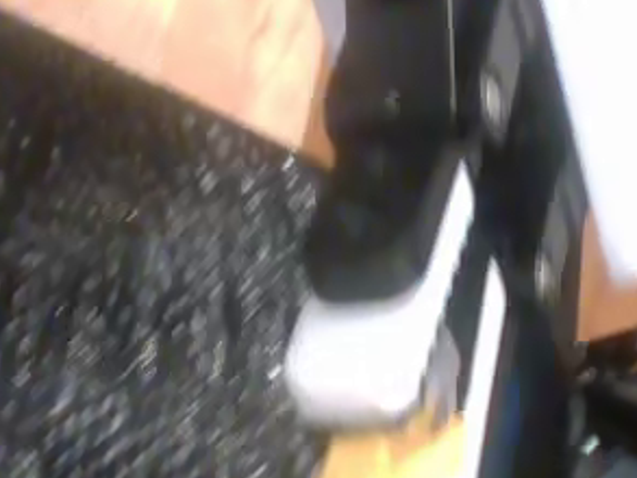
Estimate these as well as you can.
The distance between the camera and point <16, 435> comes out to 20.7 inches.
Point <120, 155> is at a depth of 22.6 inches.
From the lens, point <135, 318> is about 22.0 inches away.
